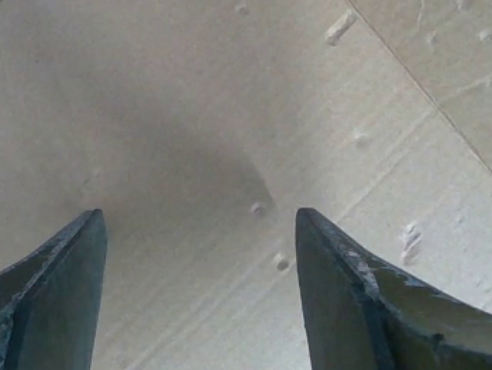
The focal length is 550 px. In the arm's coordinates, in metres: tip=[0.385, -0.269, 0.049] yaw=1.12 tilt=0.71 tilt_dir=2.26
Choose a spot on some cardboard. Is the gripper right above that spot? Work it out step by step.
Cardboard: pixel (191, 71)
Spot straight below the gripper: (175, 202)
Offset right in the image ≈ 0.008 m
Offset up in the image ≈ 0.037 m
Image right, in the arm's axes = (cos(yaw), sin(yaw)) = (cos(1.12), sin(1.12)) = (0.436, 0.900)
Image up, in the arm's axes = (-sin(yaw), cos(yaw)) = (-0.900, 0.436)
Move = offset right × image right + offset up × image up = 0.008 × (0.436, 0.900) + 0.037 × (-0.900, 0.436) = (-0.030, 0.023) m
New position = tip + move = (0.385, -0.269) + (-0.030, 0.023) = (0.355, -0.246) m
Length of the move = √((-0.030)² + 0.023²) = 0.038 m
Lined up (within 0.02 m)? 0.038 ≥ 0.02, so no
